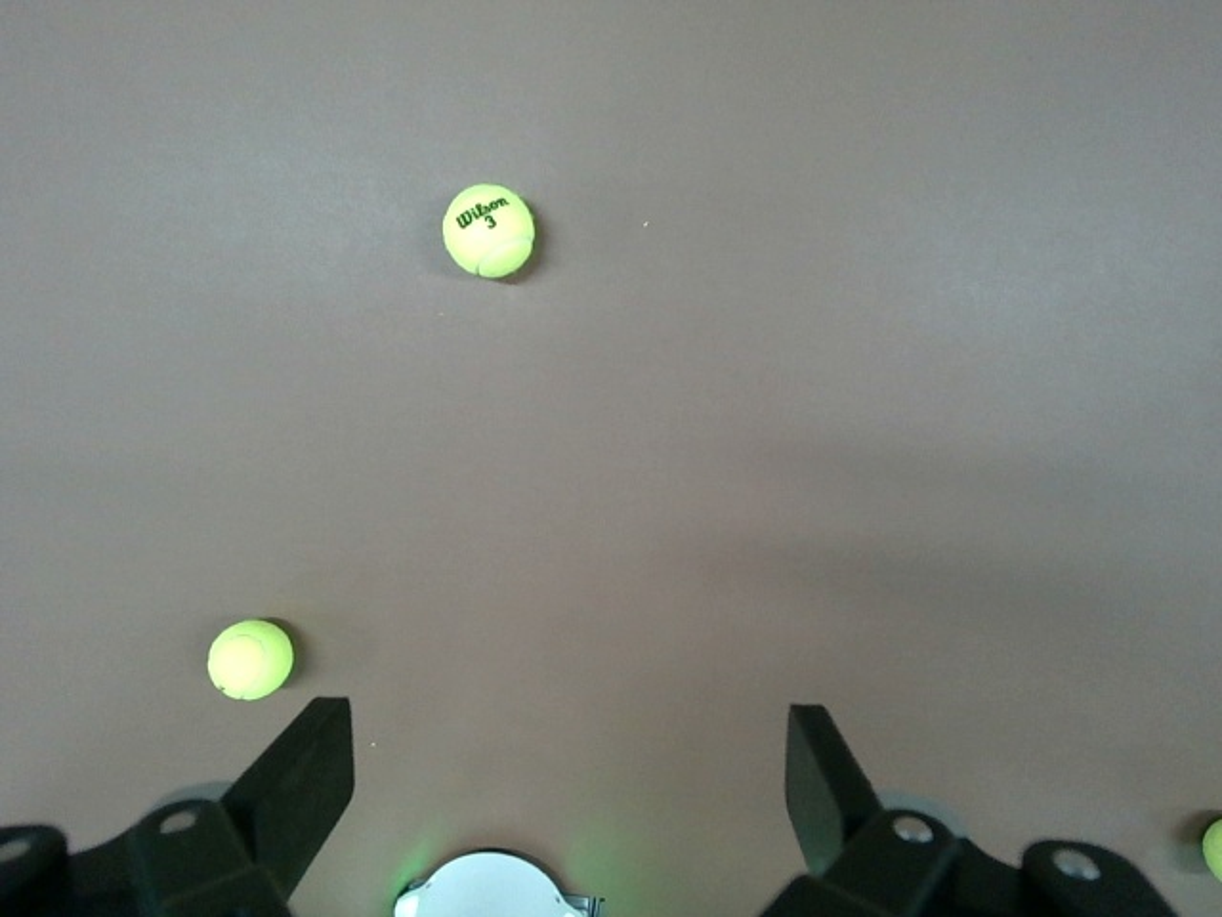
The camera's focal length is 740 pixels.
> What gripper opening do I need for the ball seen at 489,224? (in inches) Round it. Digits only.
3
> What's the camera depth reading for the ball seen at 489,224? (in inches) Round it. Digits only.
21
